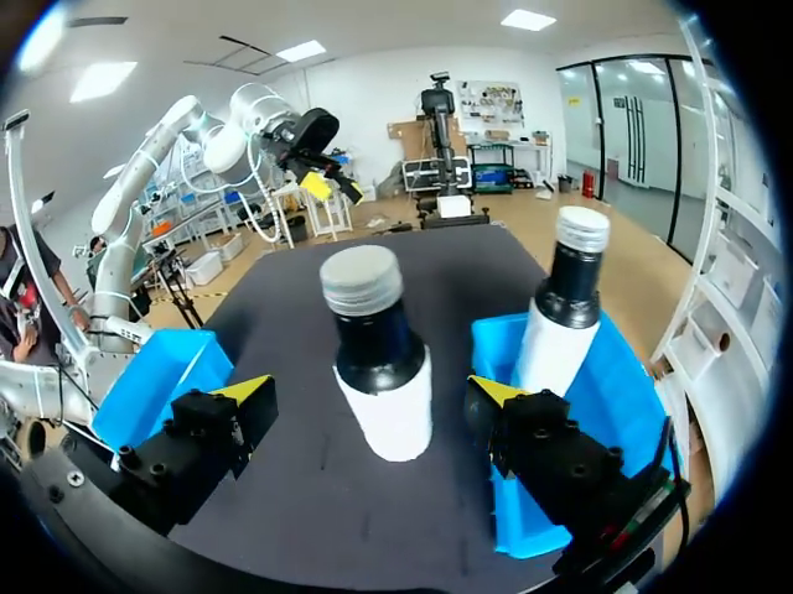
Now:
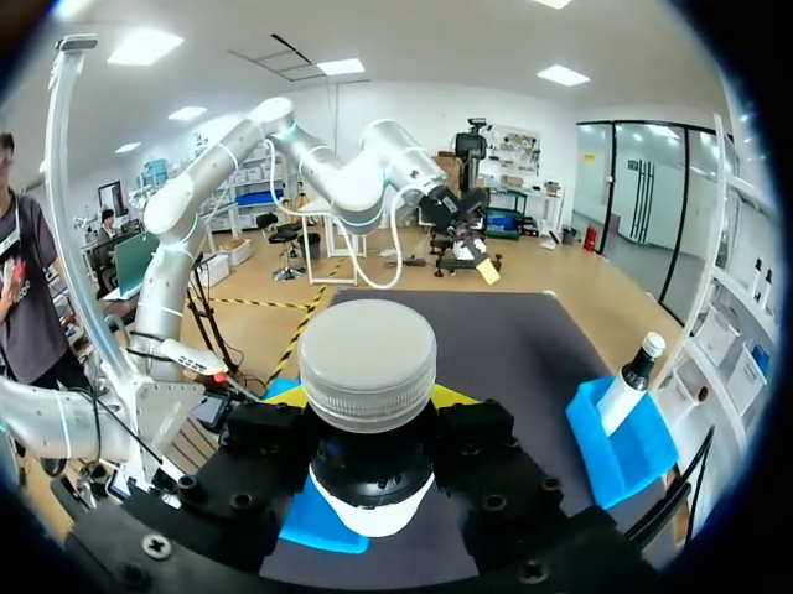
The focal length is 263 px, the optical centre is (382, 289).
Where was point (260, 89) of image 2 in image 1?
[225, 89]
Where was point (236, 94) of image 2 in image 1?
[206, 99]
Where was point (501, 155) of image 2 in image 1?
[481, 110]
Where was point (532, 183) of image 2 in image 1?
[519, 135]
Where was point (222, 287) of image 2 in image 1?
[216, 282]
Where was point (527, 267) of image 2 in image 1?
[519, 219]
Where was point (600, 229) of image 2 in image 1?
[596, 174]
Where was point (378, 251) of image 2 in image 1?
[365, 223]
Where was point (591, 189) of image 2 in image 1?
[581, 134]
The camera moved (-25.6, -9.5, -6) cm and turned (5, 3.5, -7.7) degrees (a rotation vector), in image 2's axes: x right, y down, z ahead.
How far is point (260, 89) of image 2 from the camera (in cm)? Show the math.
In image 1: (225, 89)
Lens distortion: too large to triangulate
Estimated depth: about 307.9 cm
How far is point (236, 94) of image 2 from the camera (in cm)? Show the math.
In image 1: (206, 99)
Lens distortion: too large to triangulate
Estimated depth: about 301.8 cm
